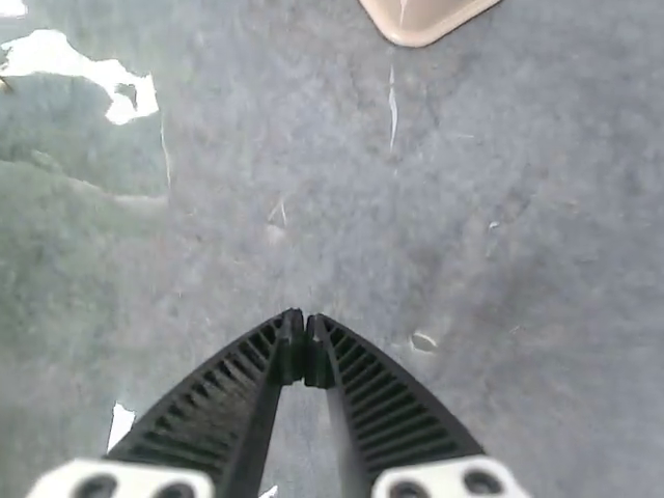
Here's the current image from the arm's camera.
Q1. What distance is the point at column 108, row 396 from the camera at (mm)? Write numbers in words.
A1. Two hundred five millimetres

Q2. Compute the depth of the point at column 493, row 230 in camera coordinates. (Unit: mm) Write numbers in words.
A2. Two hundred eight millimetres

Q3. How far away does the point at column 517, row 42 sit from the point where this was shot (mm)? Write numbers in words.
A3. Two hundred twenty-one millimetres

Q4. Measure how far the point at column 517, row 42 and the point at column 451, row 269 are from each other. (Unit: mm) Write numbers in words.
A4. One hundred twelve millimetres

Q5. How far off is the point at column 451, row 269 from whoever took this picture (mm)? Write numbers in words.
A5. Two hundred six millimetres

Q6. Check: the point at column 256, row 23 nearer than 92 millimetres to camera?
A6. No

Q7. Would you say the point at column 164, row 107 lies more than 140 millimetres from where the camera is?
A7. Yes

